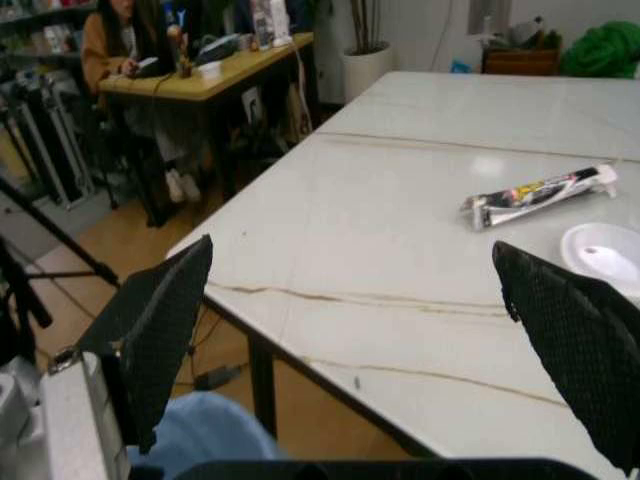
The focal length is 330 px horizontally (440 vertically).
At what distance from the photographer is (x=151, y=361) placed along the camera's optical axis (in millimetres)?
77

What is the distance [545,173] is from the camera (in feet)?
1.629

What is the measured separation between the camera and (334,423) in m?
1.135

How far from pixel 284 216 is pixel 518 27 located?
1990 millimetres

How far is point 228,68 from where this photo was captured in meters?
1.497

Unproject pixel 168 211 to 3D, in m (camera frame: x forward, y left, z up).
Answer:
(2.255, 1.036, 0.159)

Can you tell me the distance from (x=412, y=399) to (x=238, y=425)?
155 mm

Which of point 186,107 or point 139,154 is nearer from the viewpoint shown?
point 186,107

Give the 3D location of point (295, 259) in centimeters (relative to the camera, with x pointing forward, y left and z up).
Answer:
(45.6, 3.0, -1.8)

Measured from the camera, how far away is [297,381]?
1.256 meters

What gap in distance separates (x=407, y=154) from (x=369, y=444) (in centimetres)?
76.5

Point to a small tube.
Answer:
[544, 193]

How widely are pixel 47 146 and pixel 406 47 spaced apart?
2.825 m

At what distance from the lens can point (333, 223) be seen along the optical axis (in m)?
0.498

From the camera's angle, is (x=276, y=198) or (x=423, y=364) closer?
(x=423, y=364)

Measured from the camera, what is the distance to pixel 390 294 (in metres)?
0.386

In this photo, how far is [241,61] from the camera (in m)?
1.548

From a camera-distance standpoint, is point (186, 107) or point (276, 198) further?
point (186, 107)
